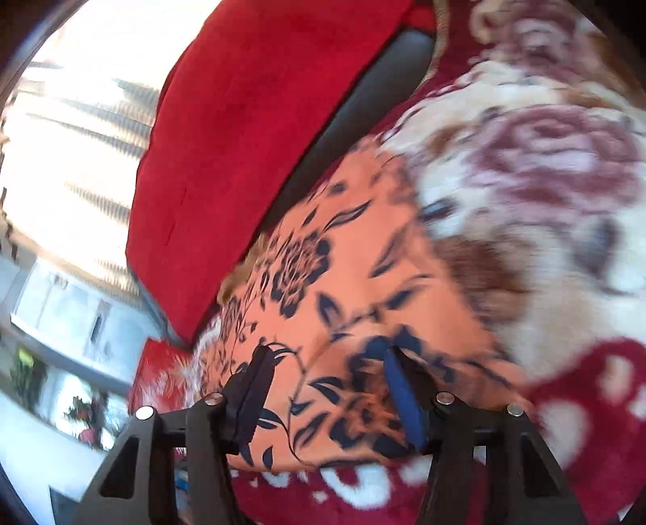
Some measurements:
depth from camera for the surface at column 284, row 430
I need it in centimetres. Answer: 14.5
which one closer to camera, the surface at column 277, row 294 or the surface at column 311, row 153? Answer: surface at column 277, row 294
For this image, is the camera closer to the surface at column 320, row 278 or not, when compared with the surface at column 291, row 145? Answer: Yes.
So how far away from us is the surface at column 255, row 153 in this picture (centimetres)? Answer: 42.0
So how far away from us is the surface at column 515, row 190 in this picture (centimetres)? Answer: 10.8
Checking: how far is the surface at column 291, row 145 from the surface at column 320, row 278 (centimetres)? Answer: 33.1
